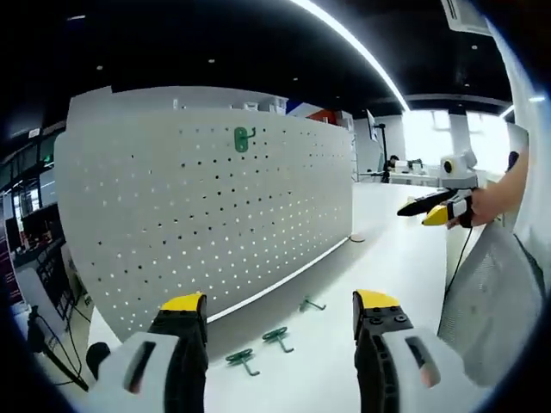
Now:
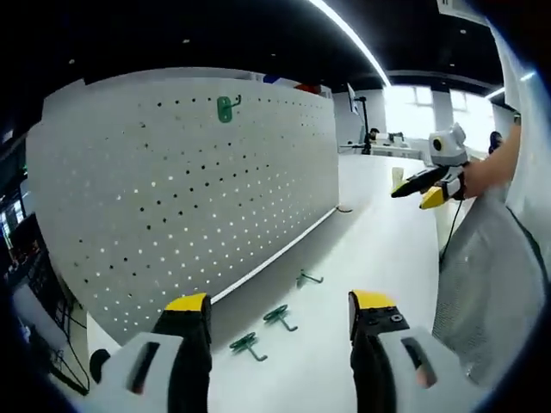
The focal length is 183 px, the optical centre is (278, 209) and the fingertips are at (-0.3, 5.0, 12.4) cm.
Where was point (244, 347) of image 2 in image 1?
[239, 361]
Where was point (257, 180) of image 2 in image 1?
[270, 208]
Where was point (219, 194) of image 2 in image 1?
[232, 219]
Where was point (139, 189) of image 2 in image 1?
[158, 207]
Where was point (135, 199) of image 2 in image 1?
[154, 214]
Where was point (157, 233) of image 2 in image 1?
[171, 248]
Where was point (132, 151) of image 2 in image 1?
[153, 172]
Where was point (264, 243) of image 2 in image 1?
[273, 268]
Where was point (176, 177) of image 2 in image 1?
[193, 200]
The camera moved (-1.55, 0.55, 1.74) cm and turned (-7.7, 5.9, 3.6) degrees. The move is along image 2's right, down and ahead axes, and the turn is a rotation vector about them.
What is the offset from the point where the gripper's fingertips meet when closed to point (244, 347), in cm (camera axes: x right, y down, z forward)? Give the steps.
Match in image 1: (239, 361)
Lens distortion: too large to triangulate
Estimated depth ≈ 20.5 cm
Right of the camera ≈ -4.8 cm
Down from the camera ≈ 19.8 cm
Offset = (right, down, depth) - fingertips = (-4.8, 19.8, 20.5) - (-0.3, 5.0, 12.4) = (-4.5, 14.8, 8.1) cm
Between the fingers? no
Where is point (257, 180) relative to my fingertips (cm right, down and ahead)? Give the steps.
Match in image 1: (270, 208)
Lens distortion: small
Without the rotation = (270, 208) rotated by (7.7, -5.9, -3.6) degrees = (250, 184)
Disparity in x = 250 - 257 = -7 px, too small to triangulate
Estimated depth ≈ 32.5 cm
Right of the camera ≈ -3.7 cm
Down from the camera ≈ -5.4 cm
Offset = (right, down, depth) - fingertips = (-3.7, -5.4, 32.5) - (-0.3, 5.0, 12.4) = (-3.4, -10.4, 20.1) cm
Between the fingers? no
